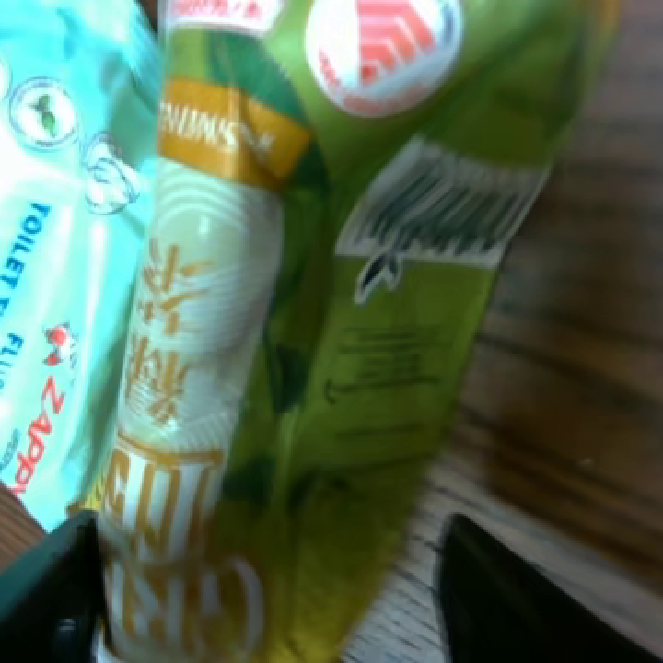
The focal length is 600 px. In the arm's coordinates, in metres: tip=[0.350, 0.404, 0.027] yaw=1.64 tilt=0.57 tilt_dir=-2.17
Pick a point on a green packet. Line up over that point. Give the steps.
Green packet: pixel (363, 118)
Spot straight below the gripper: (269, 548)
Offset right in the image ≈ 0.021 m
Offset up in the image ≈ 0.059 m
Image right, in the arm's axes = (cos(yaw), sin(yaw)) = (cos(1.64), sin(1.64)) = (-0.069, 0.998)
Image up, in the arm's axes = (-sin(yaw), cos(yaw)) = (-0.998, -0.069)
Move = offset right × image right + offset up × image up = 0.021 × (-0.069, 0.998) + 0.059 × (-0.998, -0.069) = (-0.060, 0.017) m
Goal = tip + move = (0.350, 0.404) + (-0.060, 0.017) = (0.290, 0.421) m
Length of the move = √((-0.060)² + 0.017²) = 0.062 m
Already lined up (within 0.02 m)? 0.062 ≥ 0.02, so no
